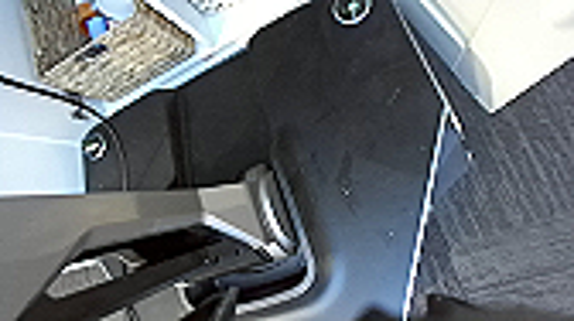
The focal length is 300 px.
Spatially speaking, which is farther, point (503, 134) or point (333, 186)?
point (503, 134)

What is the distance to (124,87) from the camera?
0.782 metres

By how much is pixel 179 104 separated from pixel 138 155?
0.410ft

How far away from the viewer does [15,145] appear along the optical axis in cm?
59.8

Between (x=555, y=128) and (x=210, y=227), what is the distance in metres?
0.668

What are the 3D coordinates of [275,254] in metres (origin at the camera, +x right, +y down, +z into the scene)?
(-0.004, 0.109, 0.356)

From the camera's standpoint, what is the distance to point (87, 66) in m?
0.662

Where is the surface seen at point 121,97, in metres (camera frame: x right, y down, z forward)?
(-0.434, -0.182, 0.821)

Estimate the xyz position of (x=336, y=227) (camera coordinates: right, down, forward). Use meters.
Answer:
(0.077, 0.085, 0.397)

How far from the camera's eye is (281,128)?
45.4 cm

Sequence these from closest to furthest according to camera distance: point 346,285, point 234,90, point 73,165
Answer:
point 346,285 → point 234,90 → point 73,165

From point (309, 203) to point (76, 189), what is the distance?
57.9 cm

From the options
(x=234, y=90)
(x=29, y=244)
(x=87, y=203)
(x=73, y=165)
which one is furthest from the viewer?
(x=73, y=165)

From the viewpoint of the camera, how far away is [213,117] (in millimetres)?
551

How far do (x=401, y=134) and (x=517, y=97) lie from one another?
0.385 m

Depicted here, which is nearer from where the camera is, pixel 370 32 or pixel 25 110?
pixel 370 32

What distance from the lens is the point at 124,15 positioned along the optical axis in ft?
2.461

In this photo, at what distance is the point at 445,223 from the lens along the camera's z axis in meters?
0.619

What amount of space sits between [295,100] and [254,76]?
3.51 inches

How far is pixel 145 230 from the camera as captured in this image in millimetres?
216

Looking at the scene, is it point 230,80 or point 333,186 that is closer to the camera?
point 333,186

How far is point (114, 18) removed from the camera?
0.762 meters

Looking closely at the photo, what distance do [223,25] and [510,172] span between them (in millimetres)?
713
